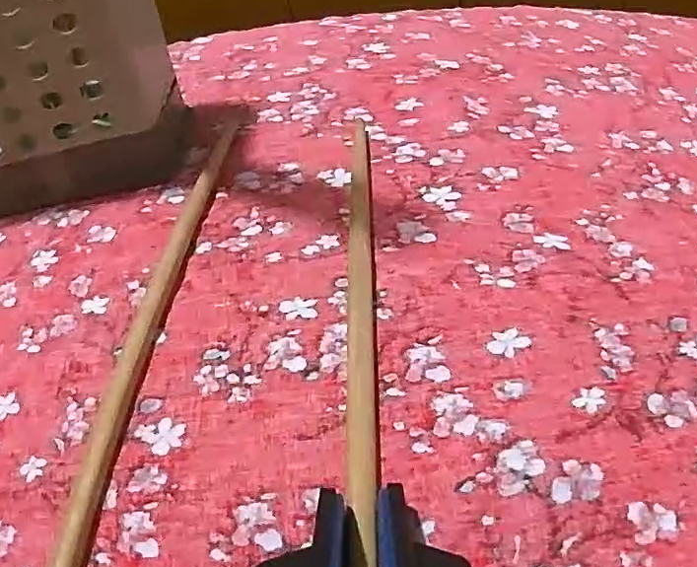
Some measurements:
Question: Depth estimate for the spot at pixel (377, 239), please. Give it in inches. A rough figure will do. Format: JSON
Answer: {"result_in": 7}

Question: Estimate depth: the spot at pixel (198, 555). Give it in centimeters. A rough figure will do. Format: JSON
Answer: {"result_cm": 12}

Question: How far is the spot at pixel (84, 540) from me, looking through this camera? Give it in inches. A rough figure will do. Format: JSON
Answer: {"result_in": 5}

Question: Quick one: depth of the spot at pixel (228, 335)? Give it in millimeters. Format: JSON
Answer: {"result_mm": 168}

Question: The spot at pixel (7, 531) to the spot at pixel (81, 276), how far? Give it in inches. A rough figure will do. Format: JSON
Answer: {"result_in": 4}

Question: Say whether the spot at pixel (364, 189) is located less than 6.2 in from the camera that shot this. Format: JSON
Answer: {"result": false}

